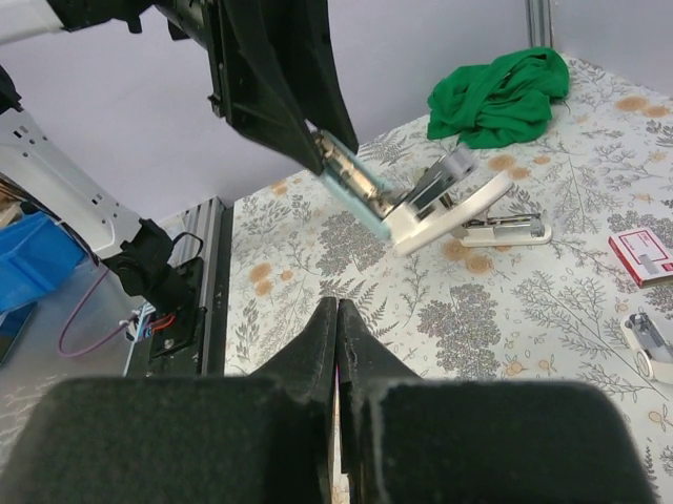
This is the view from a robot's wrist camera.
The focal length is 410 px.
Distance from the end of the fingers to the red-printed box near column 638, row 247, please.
About 406 mm from the red-printed box near column 638, row 247.
